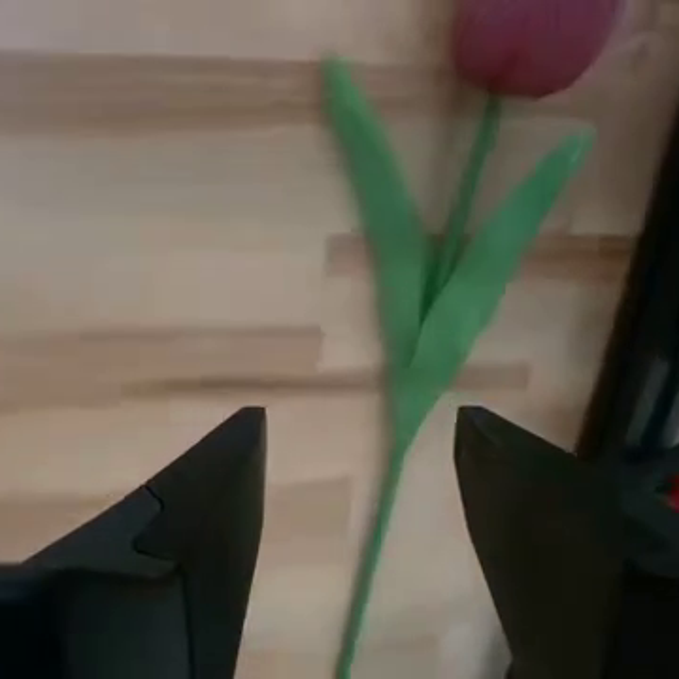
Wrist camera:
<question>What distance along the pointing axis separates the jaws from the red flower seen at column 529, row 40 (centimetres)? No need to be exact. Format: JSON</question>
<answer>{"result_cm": 5}</answer>
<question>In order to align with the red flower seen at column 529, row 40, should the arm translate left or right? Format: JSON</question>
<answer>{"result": "right"}</answer>
